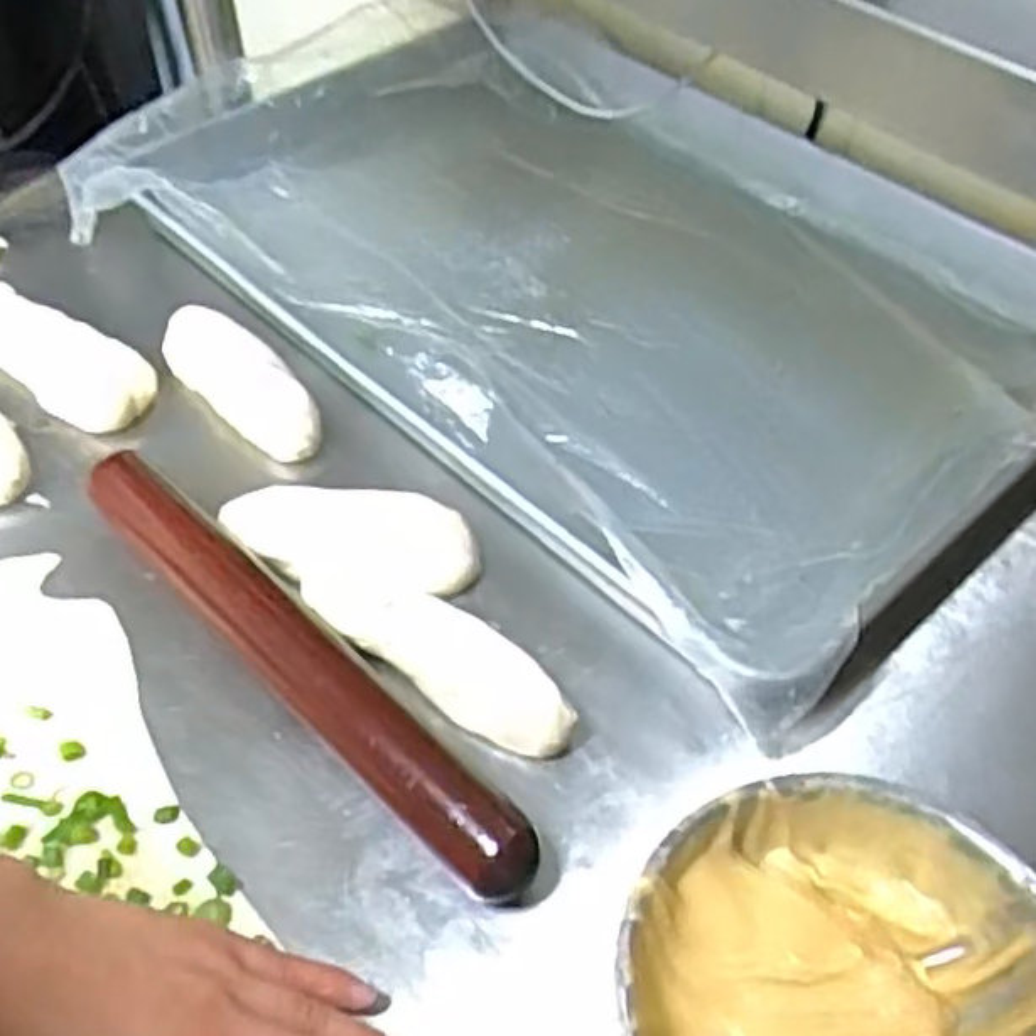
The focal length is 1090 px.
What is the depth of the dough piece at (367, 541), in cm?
59.4
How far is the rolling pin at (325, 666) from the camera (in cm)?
52.9
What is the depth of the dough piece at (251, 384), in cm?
66.3
